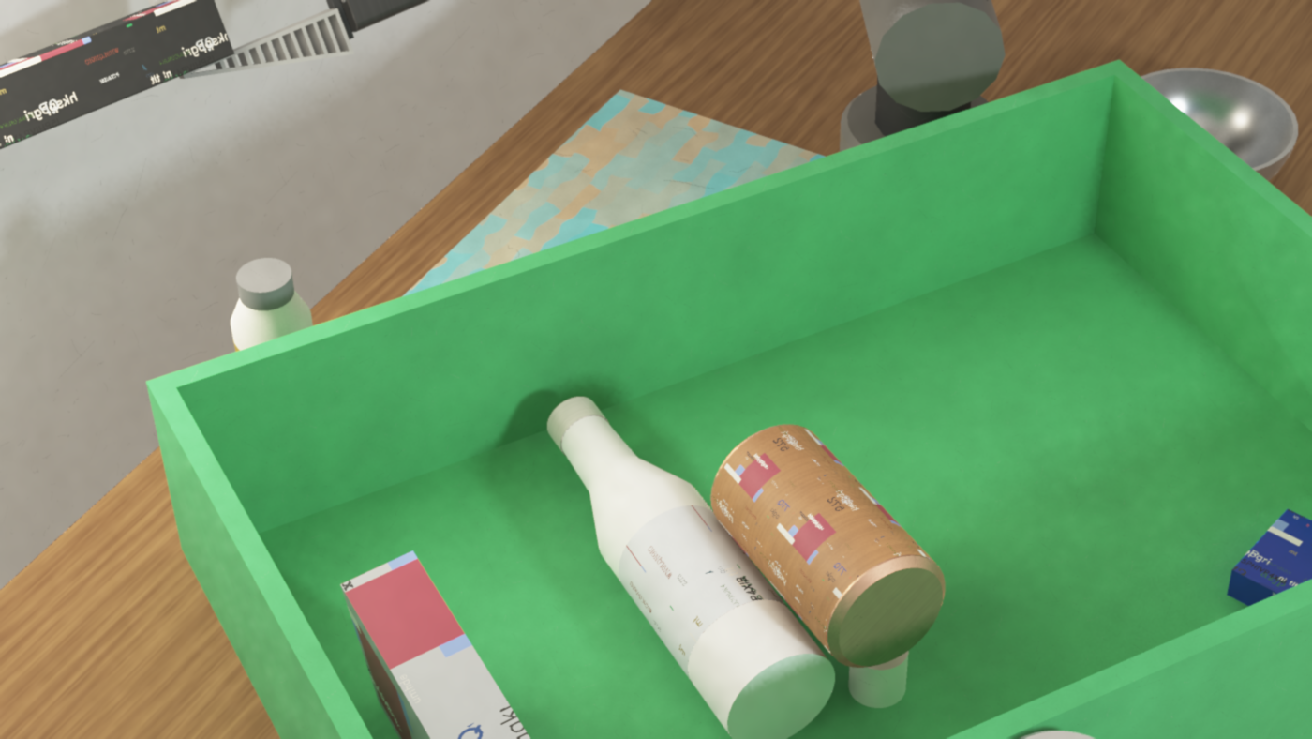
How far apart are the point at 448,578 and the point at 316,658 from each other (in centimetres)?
20.3

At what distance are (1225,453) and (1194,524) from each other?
62 millimetres

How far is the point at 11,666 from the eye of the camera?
1209mm

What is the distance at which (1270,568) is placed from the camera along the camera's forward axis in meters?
1.21

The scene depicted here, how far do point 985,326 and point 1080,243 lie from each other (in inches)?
4.05

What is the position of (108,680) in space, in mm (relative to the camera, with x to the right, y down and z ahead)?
(-279, 158, 1200)

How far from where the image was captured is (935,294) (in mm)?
1418

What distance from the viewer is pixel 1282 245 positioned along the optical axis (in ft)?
4.23

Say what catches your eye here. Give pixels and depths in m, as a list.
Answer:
- bottle [695, 585]: 1.160 m

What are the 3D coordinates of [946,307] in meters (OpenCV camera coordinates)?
(0.173, -0.037, 1.408)

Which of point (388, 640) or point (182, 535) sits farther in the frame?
point (182, 535)

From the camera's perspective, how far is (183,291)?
65.72 inches

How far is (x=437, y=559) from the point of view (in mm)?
1257

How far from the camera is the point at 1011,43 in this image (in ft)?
5.34

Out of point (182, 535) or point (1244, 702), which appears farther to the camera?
point (182, 535)

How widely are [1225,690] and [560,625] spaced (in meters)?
0.34

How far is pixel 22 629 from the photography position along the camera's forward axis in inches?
48.35

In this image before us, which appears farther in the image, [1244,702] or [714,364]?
[714,364]
